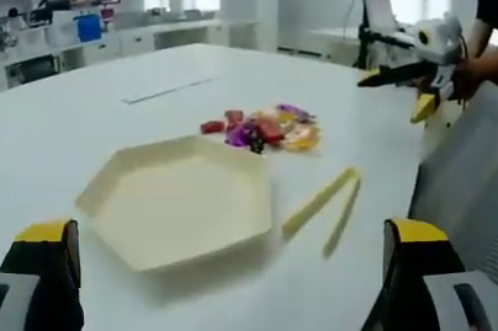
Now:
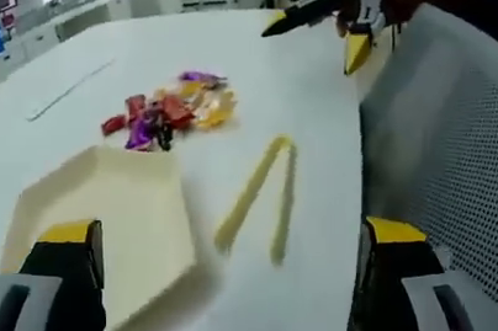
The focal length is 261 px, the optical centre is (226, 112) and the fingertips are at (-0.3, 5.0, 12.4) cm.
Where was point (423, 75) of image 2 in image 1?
[475, 141]
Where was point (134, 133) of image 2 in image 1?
[232, 137]
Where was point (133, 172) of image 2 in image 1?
[228, 163]
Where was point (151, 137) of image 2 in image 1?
[246, 143]
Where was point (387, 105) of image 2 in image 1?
[444, 166]
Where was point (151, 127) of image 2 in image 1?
[247, 136]
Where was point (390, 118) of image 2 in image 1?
[444, 179]
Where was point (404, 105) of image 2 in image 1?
[457, 168]
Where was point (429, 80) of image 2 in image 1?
[478, 145]
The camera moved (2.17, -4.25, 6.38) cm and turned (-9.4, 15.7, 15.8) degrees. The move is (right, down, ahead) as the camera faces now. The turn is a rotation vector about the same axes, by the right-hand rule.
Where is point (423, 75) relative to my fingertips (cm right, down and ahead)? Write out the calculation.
Same point in image 1: (475, 141)
Lens distortion: too large to triangulate
Depth by eye ≈ 22.3 cm
Right of the camera ≈ 21.4 cm
Down from the camera ≈ -4.1 cm
From the fingertips = (right, down, depth) - fingertips = (21.4, -4.1, 22.3) - (-0.3, 5.0, 12.4) = (21.7, -9.1, 9.9) cm
Between the fingers? no
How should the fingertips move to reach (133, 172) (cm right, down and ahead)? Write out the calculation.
Same point in image 1: (228, 163)
Lens distortion: too large to triangulate
Depth by eye ≈ 26.6 cm
Right of the camera ≈ -10.1 cm
Down from the camera ≈ 6.5 cm
From the fingertips = (right, down, depth) - fingertips = (-10.1, 6.5, 26.6) - (-0.3, 5.0, 12.4) = (-9.8, 1.5, 14.2) cm
Between the fingers? no
